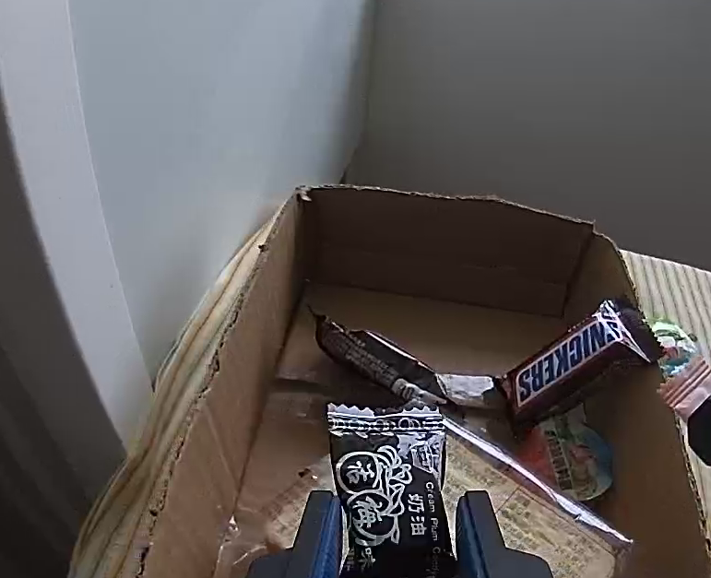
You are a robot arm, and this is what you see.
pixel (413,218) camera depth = 0.297 m
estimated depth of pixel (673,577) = 0.151 m
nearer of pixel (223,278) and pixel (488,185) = Pixel (223,278)
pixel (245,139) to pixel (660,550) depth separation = 0.168 m
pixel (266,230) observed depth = 0.369 m
